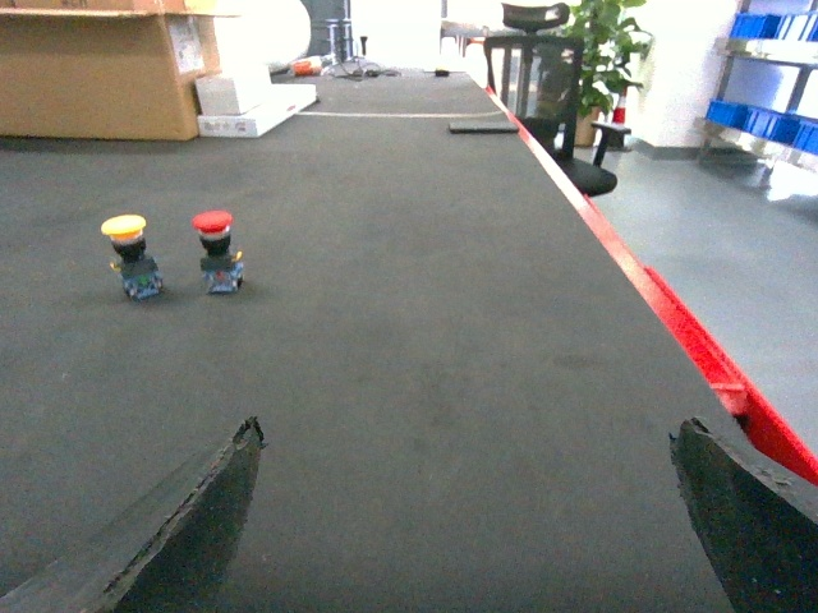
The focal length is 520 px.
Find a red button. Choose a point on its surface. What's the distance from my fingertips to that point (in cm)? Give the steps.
Where the fingertips would meet: at (464, 434), depth ≈ 10.1 cm
Red button: at (211, 222), depth ≈ 49.4 cm
Forward = object depth - fingertip depth = 49.4 - 10.1 = 39.3 cm
Right of the fingertips ≈ -20.8 cm
Down from the fingertips ≈ -11.5 cm
Total distance = √(forward² + right² + down²) = √(39.3² + (-20.8)² + (-11.5)²) = 45.9 cm
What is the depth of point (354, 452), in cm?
34.9
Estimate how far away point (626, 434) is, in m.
0.367
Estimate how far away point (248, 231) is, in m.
0.686
